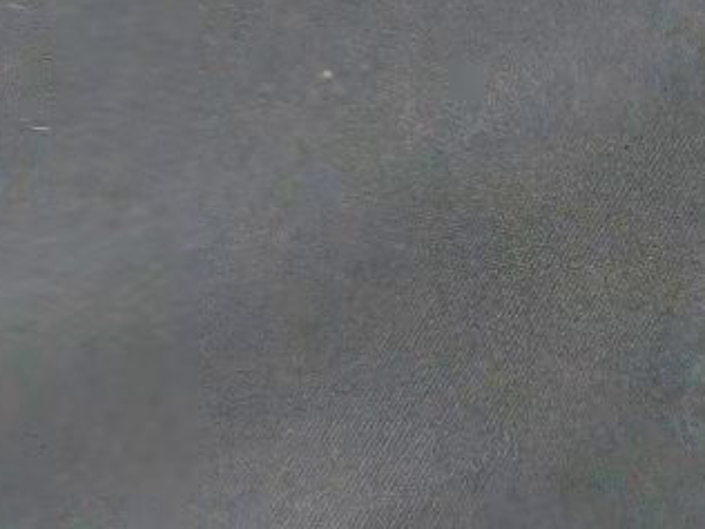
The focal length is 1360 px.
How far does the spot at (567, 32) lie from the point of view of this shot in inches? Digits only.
10.5
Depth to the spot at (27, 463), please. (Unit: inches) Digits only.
9.6
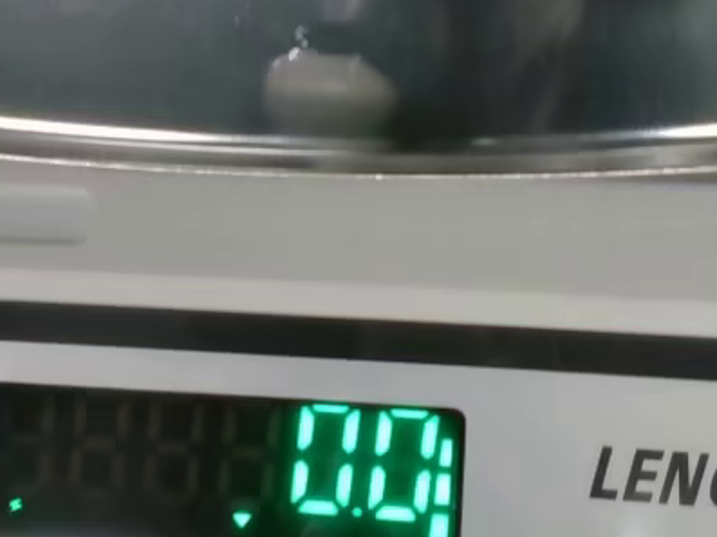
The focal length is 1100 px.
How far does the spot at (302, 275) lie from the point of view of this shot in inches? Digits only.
6.4
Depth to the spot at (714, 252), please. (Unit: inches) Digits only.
6.3
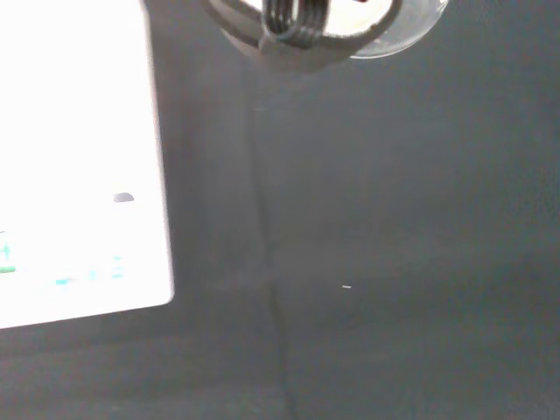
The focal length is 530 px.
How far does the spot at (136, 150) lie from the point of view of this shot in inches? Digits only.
12.8
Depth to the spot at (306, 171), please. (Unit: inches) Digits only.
14.8
